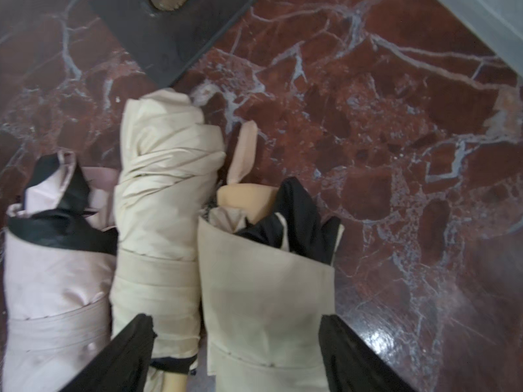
Would sliding the straddled cream umbrella at x=268, y=287 rightward in the image start closing the horizontal gap to the pink umbrella at x=54, y=278?
a. yes b. no
-> b
Which direction, right or left, would the straddled cream umbrella at x=268, y=287 need to go to end up on the other side of the pink umbrella at x=54, y=278 as seen by the camera?
a. right b. left
-> b
